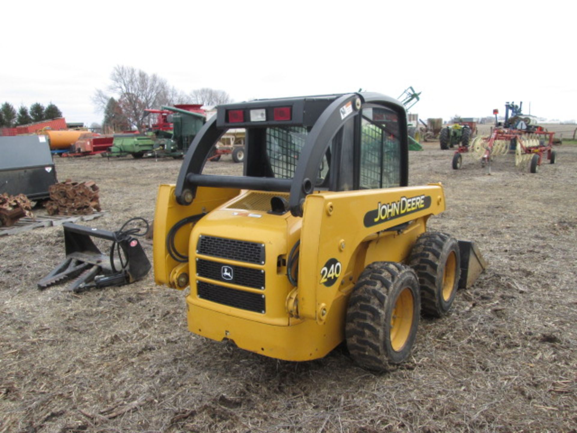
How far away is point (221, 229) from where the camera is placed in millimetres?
2861

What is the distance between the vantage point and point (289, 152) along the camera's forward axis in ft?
11.2

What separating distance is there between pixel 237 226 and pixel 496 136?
14.0 metres

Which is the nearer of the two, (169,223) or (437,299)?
(169,223)

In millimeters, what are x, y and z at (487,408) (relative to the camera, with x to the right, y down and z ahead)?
(1203, 1162, 2650)

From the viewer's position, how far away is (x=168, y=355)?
3.39 metres

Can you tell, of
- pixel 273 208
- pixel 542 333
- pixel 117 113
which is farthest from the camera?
pixel 117 113

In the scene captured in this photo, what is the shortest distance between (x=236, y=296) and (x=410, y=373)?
131 cm

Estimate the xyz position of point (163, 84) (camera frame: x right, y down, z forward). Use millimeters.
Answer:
(-17100, -18044, 59906)

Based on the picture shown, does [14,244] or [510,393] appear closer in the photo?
[510,393]

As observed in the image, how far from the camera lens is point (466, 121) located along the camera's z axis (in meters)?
29.6

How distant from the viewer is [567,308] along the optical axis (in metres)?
4.02

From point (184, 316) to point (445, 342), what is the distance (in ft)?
7.54

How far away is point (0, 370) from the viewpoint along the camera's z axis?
3.23m

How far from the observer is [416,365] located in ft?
10.2

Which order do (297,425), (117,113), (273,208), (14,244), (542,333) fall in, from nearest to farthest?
(297,425), (273,208), (542,333), (14,244), (117,113)

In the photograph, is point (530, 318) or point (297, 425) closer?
point (297, 425)

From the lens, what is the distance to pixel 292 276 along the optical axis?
103 inches

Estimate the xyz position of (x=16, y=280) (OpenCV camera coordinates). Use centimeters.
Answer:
(-317, 74, 511)

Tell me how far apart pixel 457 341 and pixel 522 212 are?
228 inches

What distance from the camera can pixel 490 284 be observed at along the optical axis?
4652mm

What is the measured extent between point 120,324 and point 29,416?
1.29 meters

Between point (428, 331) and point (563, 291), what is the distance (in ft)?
5.74
